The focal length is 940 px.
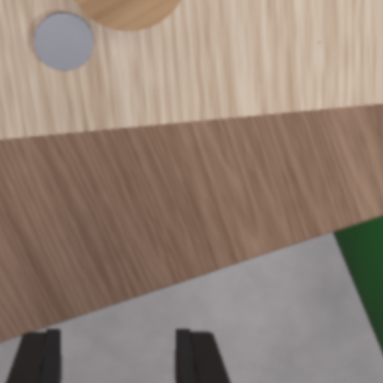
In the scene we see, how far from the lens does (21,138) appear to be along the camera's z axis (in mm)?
350

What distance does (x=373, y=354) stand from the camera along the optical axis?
3.949 feet

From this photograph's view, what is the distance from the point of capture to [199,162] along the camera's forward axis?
0.36 m

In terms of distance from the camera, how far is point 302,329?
1.18m

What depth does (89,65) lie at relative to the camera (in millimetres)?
339

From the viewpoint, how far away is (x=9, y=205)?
362 millimetres

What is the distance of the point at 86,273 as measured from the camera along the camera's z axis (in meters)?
0.38
